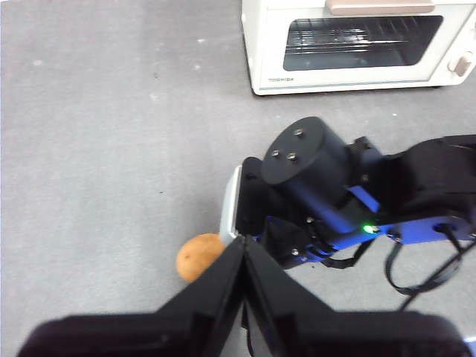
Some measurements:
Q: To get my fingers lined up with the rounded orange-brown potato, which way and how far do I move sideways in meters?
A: Just about 0.050 m left.
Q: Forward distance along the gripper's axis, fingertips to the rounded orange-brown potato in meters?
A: Roughly 0.242 m ahead of the tips.
